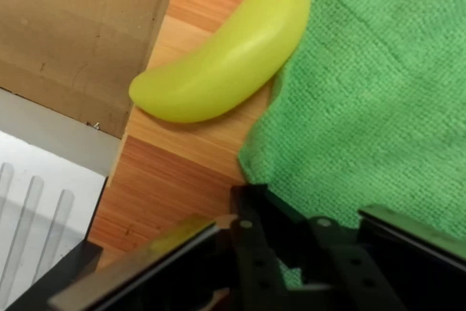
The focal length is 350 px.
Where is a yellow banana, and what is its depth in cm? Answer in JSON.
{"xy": [223, 66], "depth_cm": 14.1}
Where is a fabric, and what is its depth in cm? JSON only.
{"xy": [378, 109], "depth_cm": 15.8}
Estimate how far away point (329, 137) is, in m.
0.16
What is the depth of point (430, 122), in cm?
15.5
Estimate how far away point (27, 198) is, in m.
0.19
